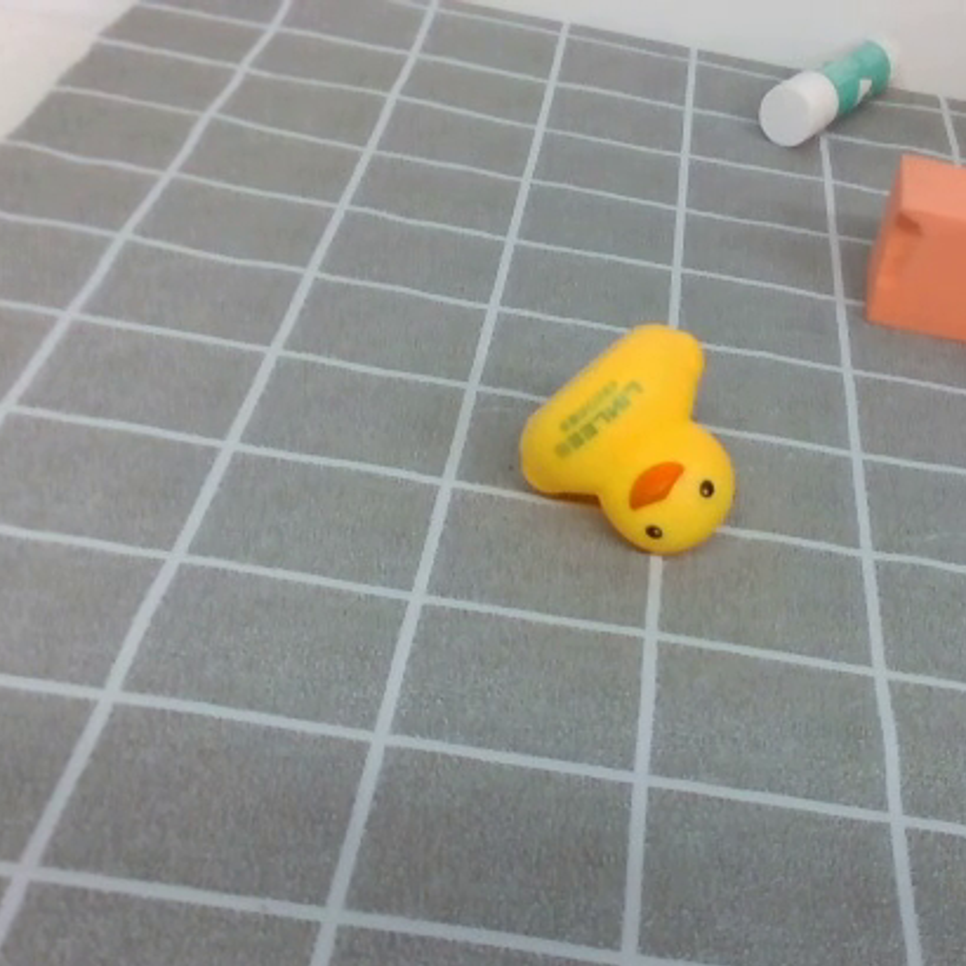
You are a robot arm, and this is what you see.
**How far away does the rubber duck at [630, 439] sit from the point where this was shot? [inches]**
11.5 inches.

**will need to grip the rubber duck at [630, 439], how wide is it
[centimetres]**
4.0 centimetres.

